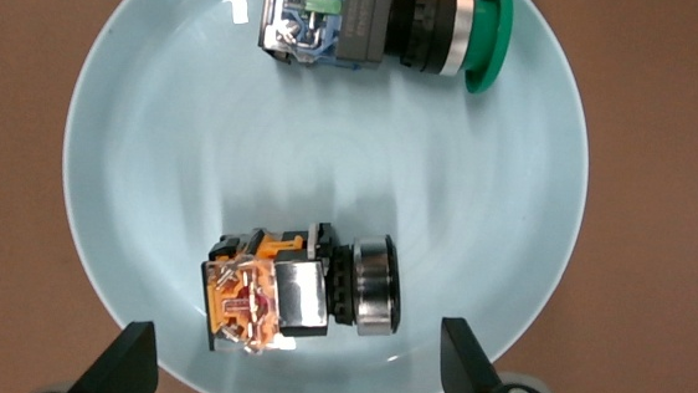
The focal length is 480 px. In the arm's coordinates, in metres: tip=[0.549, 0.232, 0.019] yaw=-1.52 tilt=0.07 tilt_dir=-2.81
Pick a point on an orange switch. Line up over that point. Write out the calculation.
Orange switch: pixel (291, 291)
Spot straight below the gripper: (301, 329)
Offset right in the image ~ -0.002 m
Offset up in the image ~ 0.017 m
Image right, in the arm's axes = (cos(yaw), sin(yaw)) = (cos(-1.52), sin(-1.52)) = (0.051, -0.999)
Image up, in the arm's axes = (-sin(yaw), cos(yaw)) = (0.999, 0.051)
Move = offset right * image right + offset up * image up = -0.002 * (0.051, -0.999) + 0.017 * (0.999, 0.051) = (0.017, 0.003) m
Goal = tip + move = (0.549, 0.232) + (0.017, 0.003) = (0.566, 0.235) m
Length of the move = sqrt(0.017**2 + 0.003**2) = 0.017 m
Already lined up (within 0.02 m)? 0.017 < 0.02, so yes
